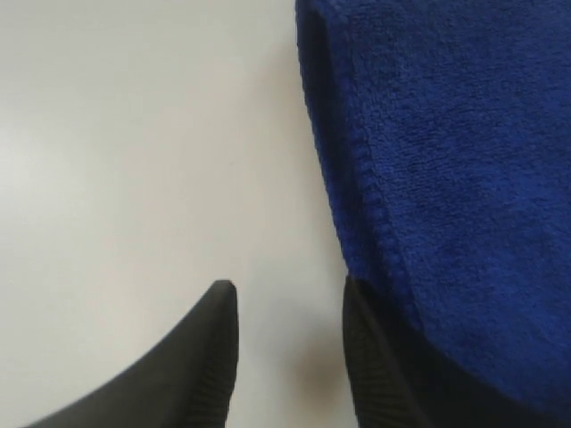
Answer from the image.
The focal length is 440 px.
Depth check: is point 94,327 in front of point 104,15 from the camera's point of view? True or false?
True.
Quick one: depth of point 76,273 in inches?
5.9 inches.
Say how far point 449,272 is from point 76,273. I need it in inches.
4.7 inches.
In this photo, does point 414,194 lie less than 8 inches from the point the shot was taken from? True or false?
True.
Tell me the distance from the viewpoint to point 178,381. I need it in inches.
3.0 inches.
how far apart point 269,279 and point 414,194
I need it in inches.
2.1 inches.
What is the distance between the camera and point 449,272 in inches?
4.9 inches.
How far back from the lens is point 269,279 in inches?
5.6 inches.
